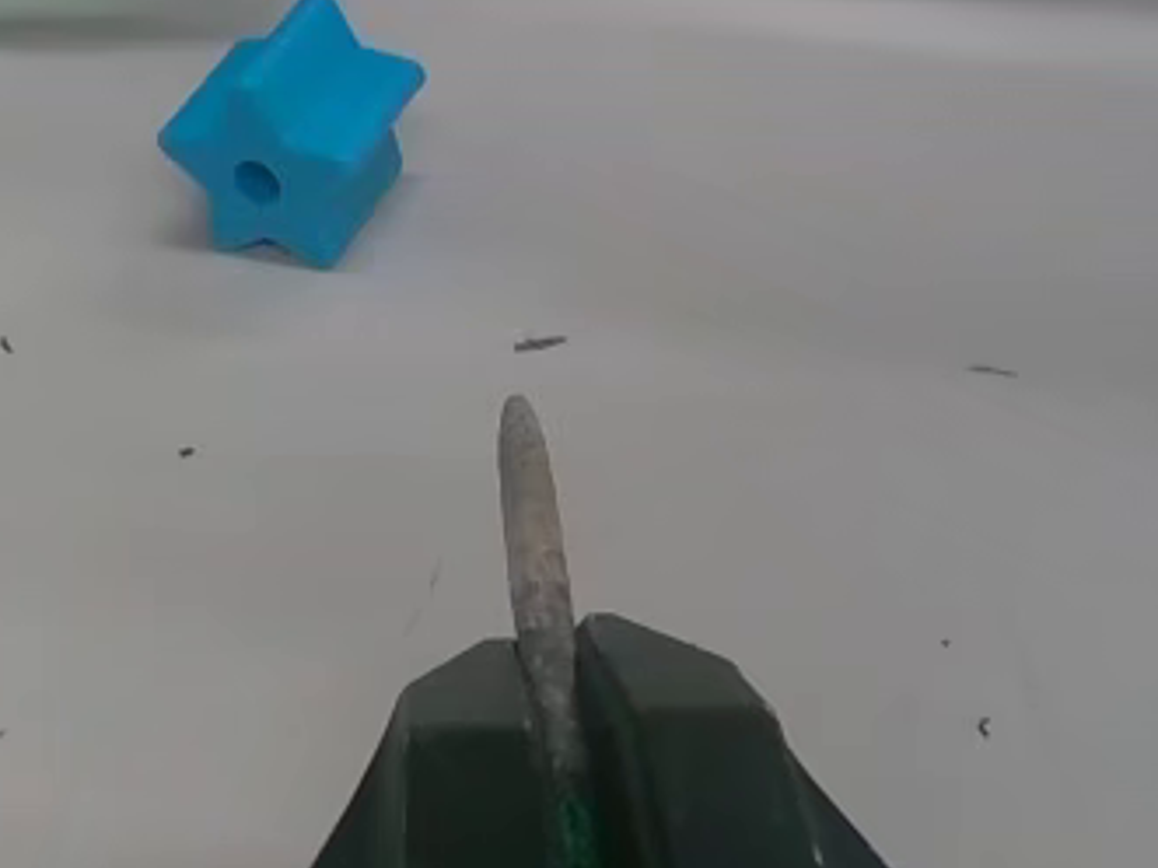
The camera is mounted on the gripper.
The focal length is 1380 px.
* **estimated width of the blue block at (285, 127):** 0.032 meters
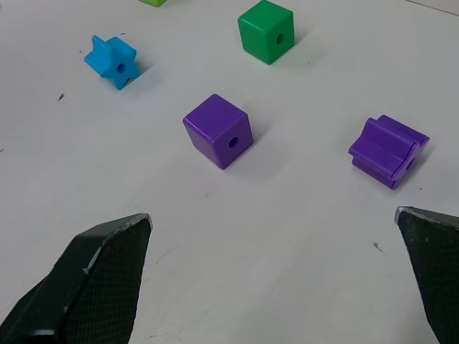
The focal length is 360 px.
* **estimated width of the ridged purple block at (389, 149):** 0.032 meters
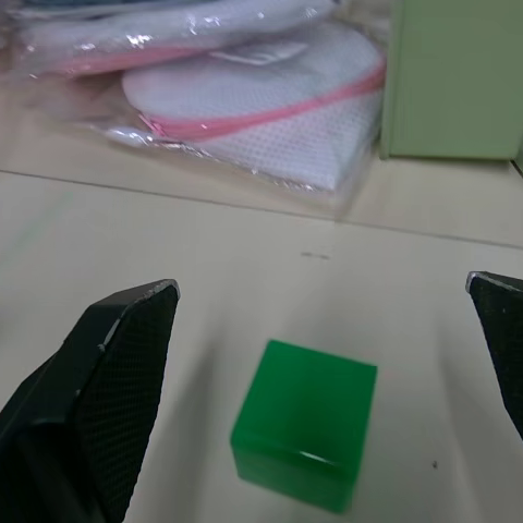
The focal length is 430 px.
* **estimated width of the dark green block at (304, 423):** 0.028 meters
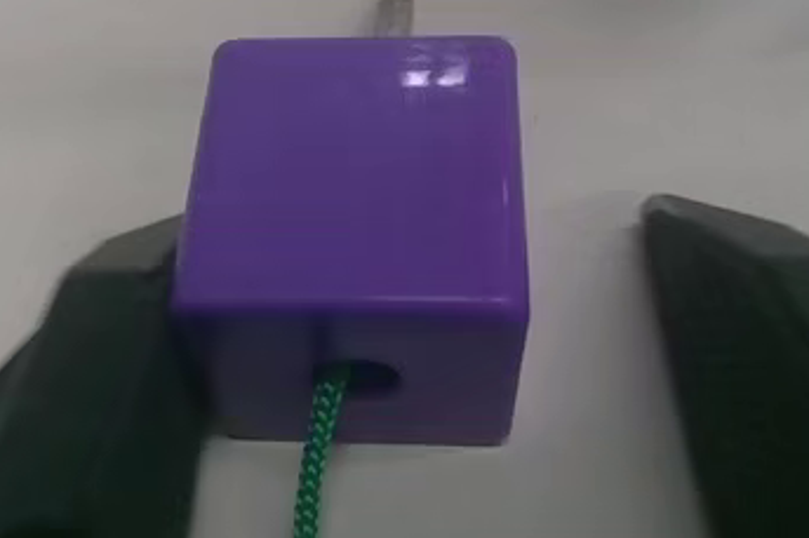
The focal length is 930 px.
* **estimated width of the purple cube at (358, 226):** 0.028 meters
